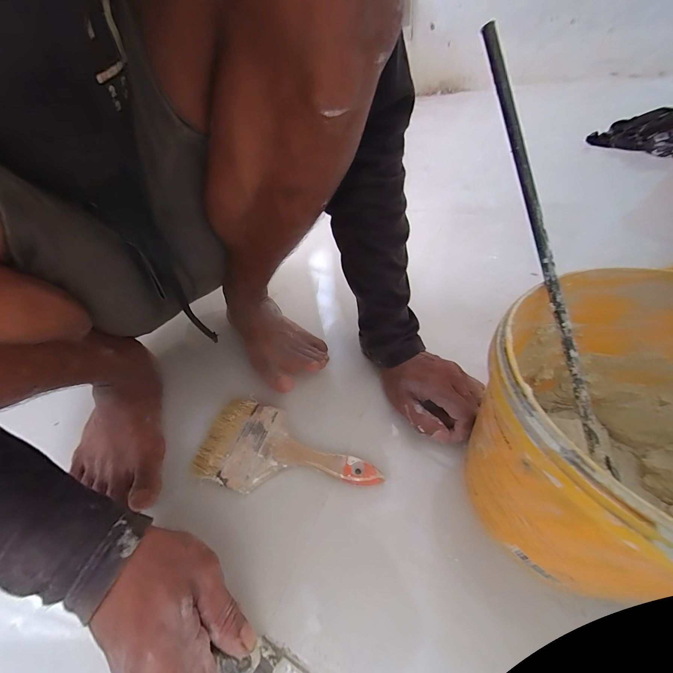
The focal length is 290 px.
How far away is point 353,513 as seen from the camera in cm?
28.9

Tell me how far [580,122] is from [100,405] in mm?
1376

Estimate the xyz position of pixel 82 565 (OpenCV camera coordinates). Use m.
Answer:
(-0.165, 0.149, 0.188)

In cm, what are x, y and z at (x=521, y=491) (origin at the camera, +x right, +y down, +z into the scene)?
(11.8, 9.9, 18.5)

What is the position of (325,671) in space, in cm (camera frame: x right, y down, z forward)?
(-0.9, 25.3, 21.8)

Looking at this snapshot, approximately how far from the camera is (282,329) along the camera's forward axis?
16.76 inches

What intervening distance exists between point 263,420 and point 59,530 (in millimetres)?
189

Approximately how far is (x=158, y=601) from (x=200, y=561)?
31 millimetres

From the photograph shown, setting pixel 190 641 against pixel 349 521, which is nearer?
pixel 190 641

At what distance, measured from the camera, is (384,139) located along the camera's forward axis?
276mm

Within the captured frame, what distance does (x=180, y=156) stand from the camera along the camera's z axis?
0.21 metres

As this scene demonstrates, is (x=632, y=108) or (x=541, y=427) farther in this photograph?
(x=632, y=108)

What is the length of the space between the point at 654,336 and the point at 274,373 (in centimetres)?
37.2

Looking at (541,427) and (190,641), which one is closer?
(541,427)

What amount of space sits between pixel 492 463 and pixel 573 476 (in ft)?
0.28

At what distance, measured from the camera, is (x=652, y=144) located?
26.16 inches

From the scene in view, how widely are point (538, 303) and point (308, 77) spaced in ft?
0.71

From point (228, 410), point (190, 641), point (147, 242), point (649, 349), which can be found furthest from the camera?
point (228, 410)

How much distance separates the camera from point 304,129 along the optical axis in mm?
170

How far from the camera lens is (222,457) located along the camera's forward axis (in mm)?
320

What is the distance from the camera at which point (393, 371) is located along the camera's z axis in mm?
352

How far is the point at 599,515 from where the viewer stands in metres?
0.13

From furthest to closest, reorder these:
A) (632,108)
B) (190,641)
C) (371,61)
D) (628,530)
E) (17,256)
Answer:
(632,108) > (190,641) > (17,256) > (371,61) > (628,530)
